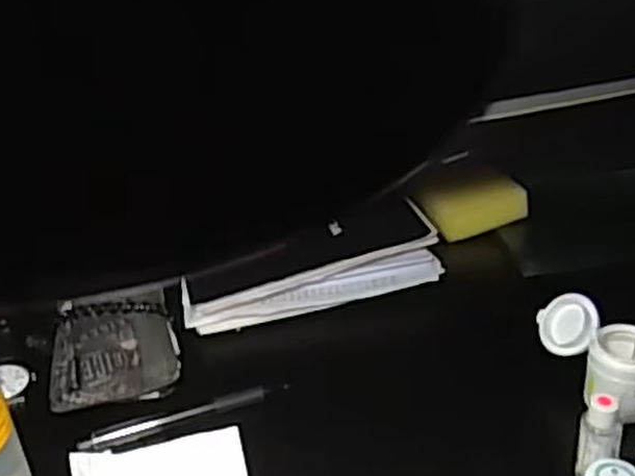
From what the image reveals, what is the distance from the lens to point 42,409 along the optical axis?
0.540 metres

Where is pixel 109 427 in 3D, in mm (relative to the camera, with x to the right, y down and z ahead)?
(-142, 130, 537)

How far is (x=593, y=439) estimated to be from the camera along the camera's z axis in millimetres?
466

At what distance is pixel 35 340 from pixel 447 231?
37.5 cm

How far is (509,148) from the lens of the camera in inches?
29.60

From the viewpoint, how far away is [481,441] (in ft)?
1.751

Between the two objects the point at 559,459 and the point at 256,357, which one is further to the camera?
the point at 256,357

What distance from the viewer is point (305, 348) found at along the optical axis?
1.995ft

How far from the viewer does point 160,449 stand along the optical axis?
0.397 meters

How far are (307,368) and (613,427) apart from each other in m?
0.217

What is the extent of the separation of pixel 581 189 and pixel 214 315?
13.31 inches

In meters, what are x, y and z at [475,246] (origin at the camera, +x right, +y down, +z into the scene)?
(0.144, 0.008, 0.724)

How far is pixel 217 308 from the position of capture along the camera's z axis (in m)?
0.635

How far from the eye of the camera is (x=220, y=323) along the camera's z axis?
63.0 cm

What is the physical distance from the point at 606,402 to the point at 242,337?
0.286m

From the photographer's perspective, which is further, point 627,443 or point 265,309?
point 265,309

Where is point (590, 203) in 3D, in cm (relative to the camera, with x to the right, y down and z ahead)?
(23.9, -3.0, 69.2)

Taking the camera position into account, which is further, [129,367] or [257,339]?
[257,339]

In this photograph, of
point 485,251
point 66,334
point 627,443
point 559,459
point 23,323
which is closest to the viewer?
point 627,443

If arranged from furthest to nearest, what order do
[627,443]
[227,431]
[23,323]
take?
1. [23,323]
2. [627,443]
3. [227,431]

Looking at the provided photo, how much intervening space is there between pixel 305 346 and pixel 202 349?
0.264 feet

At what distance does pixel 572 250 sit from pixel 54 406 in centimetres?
44.0

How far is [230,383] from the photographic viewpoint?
571 mm
